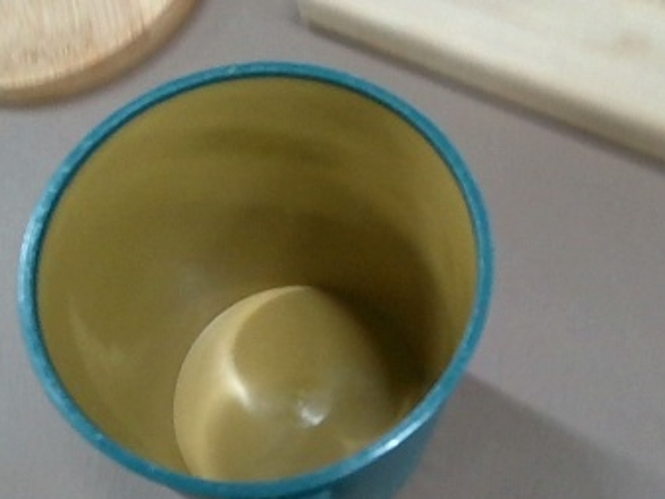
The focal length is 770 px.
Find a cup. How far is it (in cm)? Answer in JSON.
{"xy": [255, 255], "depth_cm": 18.5}
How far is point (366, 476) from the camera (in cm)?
12.1
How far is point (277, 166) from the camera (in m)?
0.158
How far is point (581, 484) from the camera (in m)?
0.210
